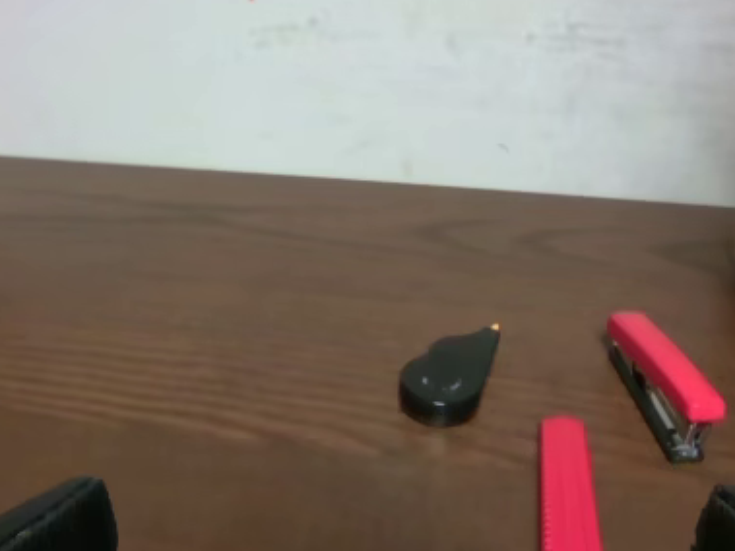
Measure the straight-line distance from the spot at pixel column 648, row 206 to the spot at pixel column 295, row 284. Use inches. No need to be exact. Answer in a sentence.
My estimate is 13 in.
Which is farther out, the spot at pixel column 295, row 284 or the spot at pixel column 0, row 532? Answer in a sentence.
I think the spot at pixel column 295, row 284.
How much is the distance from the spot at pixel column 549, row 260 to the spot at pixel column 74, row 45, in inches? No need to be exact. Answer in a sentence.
My estimate is 18 in.
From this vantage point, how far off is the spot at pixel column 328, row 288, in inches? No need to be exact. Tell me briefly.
About 18 in from the camera.
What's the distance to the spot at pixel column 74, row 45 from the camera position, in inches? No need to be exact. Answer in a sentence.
The depth is 23 in.
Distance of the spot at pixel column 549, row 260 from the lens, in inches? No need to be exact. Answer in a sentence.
It's roughly 19 in from the lens.
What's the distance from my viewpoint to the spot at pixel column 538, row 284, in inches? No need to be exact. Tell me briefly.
About 18 in.
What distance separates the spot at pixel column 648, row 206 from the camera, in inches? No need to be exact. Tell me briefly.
Close to 23 in.
